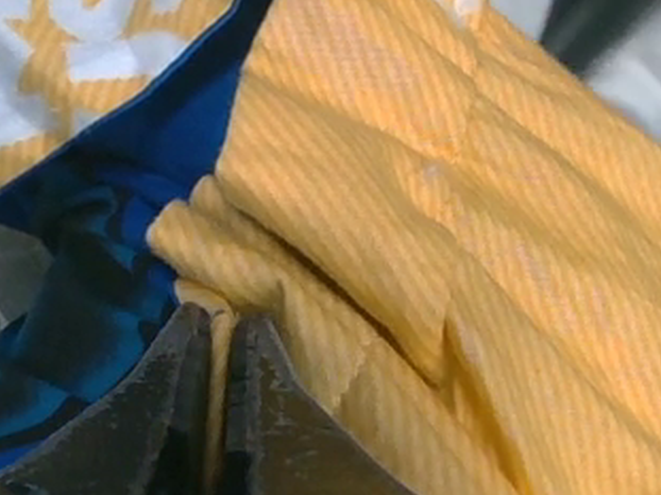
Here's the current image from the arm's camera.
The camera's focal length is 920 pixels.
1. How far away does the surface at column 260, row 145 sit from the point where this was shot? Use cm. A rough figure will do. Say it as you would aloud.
Fifteen centimetres
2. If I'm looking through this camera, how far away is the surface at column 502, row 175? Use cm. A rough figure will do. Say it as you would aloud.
Sixteen centimetres
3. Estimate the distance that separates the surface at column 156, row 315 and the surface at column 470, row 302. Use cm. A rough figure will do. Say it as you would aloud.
Five centimetres
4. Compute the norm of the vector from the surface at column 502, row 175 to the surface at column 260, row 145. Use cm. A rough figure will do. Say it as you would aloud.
Four centimetres
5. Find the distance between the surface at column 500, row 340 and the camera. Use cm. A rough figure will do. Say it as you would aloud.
Fifteen centimetres
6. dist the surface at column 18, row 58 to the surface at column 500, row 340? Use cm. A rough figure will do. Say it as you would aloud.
Nine centimetres
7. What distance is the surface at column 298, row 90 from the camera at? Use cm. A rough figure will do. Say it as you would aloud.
Sixteen centimetres
